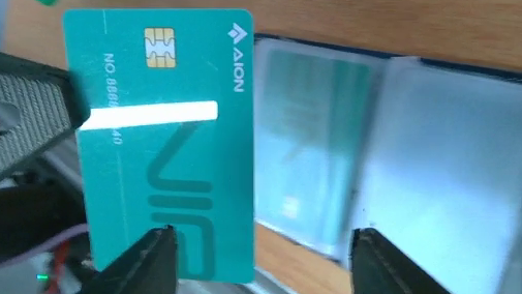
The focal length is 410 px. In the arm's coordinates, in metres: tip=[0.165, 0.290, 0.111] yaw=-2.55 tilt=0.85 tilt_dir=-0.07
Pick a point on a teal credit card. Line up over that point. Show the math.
Teal credit card: pixel (165, 140)
Going straight down, the gripper lands at: (416, 195)
Offset right in the image ≈ -0.035 m
Offset up in the image ≈ 0.025 m
Image right, in the arm's axes = (cos(yaw), sin(yaw)) = (cos(-2.55), sin(-2.55)) = (-0.830, -0.558)
Image up, in the arm's axes = (-sin(yaw), cos(yaw)) = (0.558, -0.830)
Move = offset right × image right + offset up × image up = -0.035 × (-0.830, -0.558) + 0.025 × (0.558, -0.830) = (0.043, -0.001) m
New position = tip + move = (0.165, 0.290) + (0.043, -0.001) = (0.208, 0.289) m
Distance to move = √(0.043² + (-0.001)²) = 0.043 m
Lined up before the move (within 0.02 m)? 0.043 ≥ 0.02, so no
